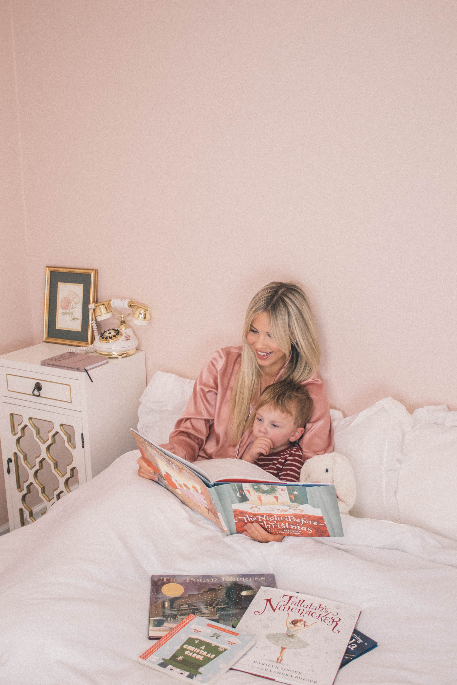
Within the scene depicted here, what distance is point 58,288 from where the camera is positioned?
2.16m

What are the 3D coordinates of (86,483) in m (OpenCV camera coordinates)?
(-0.42, 0.42, 1.51)

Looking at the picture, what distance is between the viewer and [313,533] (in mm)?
1175

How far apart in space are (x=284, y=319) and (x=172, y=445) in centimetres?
52

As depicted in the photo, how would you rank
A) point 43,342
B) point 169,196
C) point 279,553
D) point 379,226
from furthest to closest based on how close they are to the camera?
point 43,342 > point 169,196 > point 379,226 > point 279,553

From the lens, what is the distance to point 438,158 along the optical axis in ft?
4.63

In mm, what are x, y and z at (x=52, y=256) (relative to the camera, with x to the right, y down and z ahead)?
(-755, -368, 2191)

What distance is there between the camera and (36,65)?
2047 millimetres

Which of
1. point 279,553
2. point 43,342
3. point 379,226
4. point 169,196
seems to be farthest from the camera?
point 43,342

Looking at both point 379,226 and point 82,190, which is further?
point 82,190

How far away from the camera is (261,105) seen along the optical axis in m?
1.63

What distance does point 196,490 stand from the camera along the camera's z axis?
123 cm

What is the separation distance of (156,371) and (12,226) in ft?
2.88

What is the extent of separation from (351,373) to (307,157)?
69 cm

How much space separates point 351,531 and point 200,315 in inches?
38.0

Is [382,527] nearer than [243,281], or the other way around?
[382,527]

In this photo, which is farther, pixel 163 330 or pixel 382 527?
pixel 163 330

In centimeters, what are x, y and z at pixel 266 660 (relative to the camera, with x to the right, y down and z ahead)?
(6, 54, 86)

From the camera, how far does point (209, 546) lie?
46.0 inches

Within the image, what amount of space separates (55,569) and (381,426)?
914mm

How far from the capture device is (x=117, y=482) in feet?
4.47

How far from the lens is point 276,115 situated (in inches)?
63.5

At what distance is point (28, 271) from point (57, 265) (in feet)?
0.55
